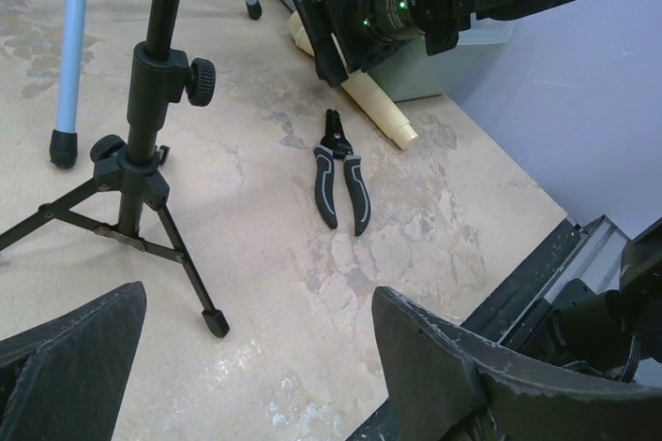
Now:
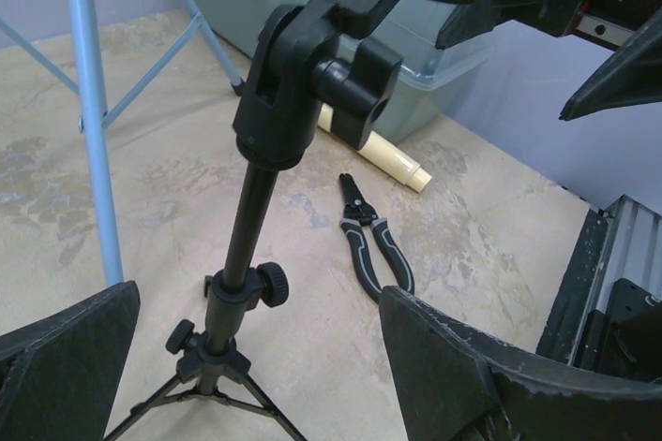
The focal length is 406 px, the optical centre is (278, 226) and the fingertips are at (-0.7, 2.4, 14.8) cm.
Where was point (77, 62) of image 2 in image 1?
out of view
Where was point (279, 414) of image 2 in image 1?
[190, 262]
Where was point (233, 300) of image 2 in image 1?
[154, 64]
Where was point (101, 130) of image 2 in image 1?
out of view
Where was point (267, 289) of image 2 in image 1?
[192, 81]
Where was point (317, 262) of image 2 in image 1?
[279, 173]
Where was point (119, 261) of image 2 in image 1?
[74, 109]
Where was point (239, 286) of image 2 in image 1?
[163, 53]
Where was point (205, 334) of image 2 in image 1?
[129, 141]
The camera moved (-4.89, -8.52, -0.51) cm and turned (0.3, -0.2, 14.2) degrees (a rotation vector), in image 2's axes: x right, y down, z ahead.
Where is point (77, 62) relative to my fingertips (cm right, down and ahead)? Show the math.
Match in image 1: out of view, so can't triangulate
Depth: about 26.4 cm
Right of the camera: about -13.2 cm
Down from the camera: about -10.8 cm
From the fingertips = (right, down, depth) - fingertips = (-13.2, -10.8, 26.4) - (-0.7, 2.4, 14.8) = (-12.5, -13.2, 11.6) cm
If I closed now, would that point be between the fingertips? no
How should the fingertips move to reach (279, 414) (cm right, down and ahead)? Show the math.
Match in image 1: (190, 262)
Lens distortion: small
Corrected for the turn = (190, 262) rotated by (-0.3, 0.2, -14.2) degrees = (203, 284)
Shift in y = 284 - 414 = -130 px
Pixels from centre = 284 - 226 = 58 px
Depth = (focal length * move down - pixels from centre * move ahead) / shift = (406 * (-8.52) - 58 * (-0.51)) / (-130) = (-3459.12 - (-29.58)) / (-130) = -3429.54 / (-130) = 26.4 cm
Right of the camera = (x - centre x) * depth / focal length = (279 - 278) * 26.4 / 406 = 0.1 cm
Down from the camera = (y - centre y) * depth / focal length = (414 - 226) * 26.4 / 406 = 12.2 cm
From the fingertips = (right, down, depth) - fingertips = (0.1, 12.2, 26.4) - (-0.7, 2.4, 14.8) = (0.8, 9.8, 11.6) cm
If I closed now, would that point be between the fingertips? no
